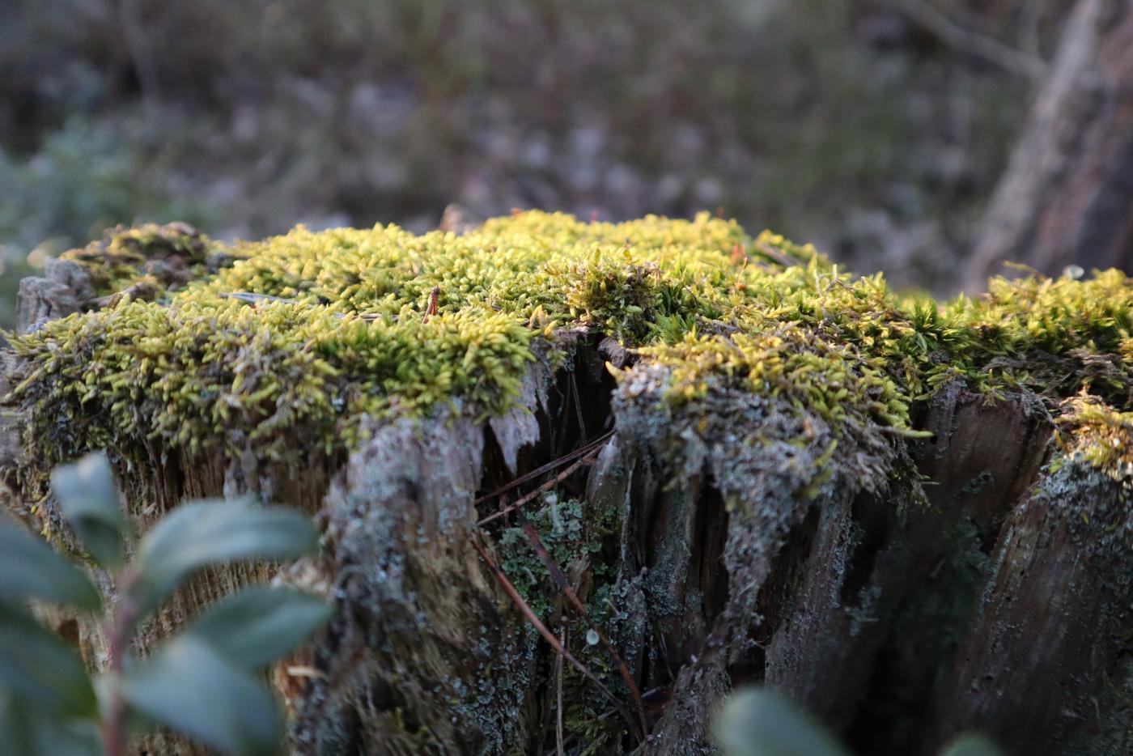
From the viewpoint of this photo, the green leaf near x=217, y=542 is 12.0 cm away.
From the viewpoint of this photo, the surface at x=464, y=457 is 15.9 cm away.
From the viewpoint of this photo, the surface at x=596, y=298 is 17.7 cm away.
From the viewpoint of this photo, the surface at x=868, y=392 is 16.7 cm away.
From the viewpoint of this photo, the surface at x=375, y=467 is 14.9 cm away.
